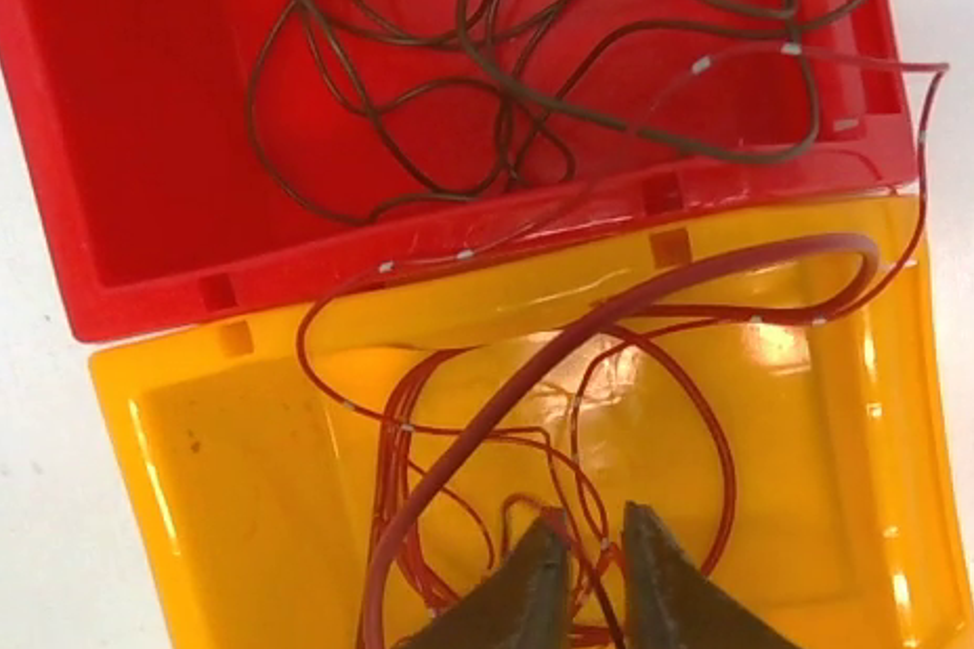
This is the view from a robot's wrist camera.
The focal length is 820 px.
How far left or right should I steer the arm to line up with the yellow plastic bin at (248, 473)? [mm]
86 to the left
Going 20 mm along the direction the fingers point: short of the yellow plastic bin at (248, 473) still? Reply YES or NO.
YES
